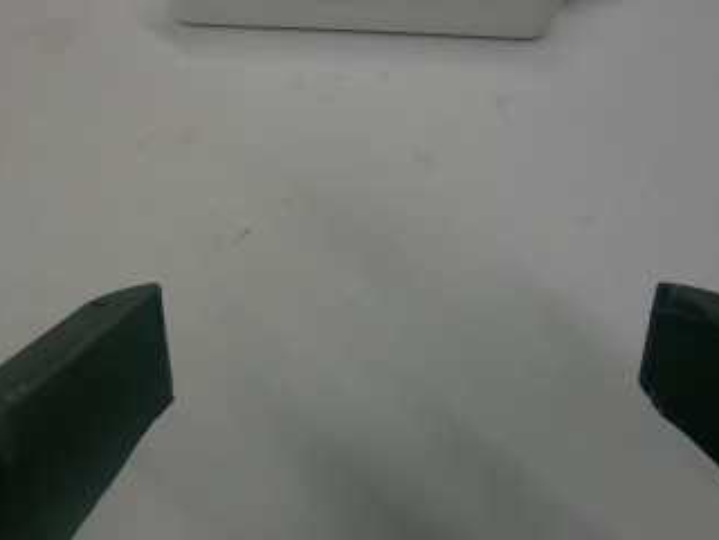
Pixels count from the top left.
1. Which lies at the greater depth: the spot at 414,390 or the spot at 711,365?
the spot at 414,390
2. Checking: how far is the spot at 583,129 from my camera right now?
184 mm
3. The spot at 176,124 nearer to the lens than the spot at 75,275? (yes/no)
no
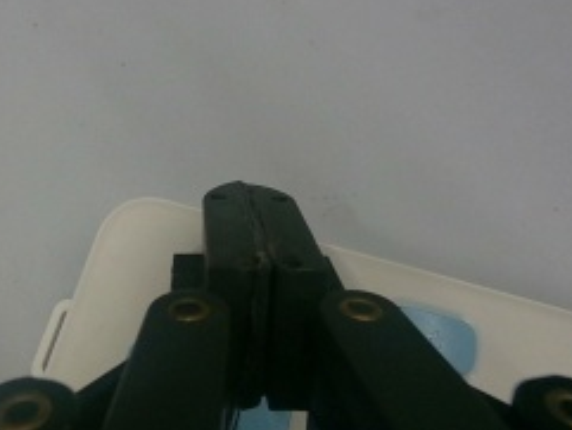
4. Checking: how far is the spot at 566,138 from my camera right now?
170 mm
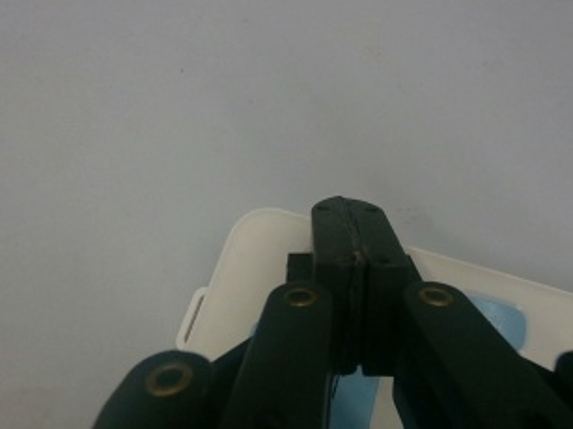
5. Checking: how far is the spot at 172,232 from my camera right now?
143 mm
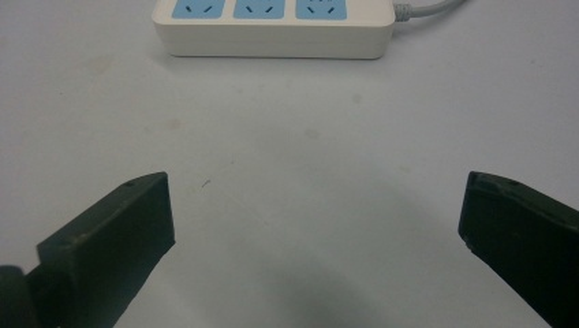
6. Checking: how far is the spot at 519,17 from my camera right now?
240 mm
